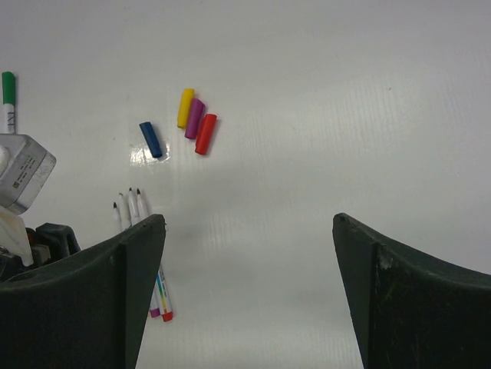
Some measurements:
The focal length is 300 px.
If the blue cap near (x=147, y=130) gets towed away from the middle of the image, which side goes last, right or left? Right
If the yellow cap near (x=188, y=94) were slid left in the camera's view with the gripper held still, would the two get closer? No
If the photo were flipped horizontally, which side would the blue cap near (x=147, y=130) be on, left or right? Right
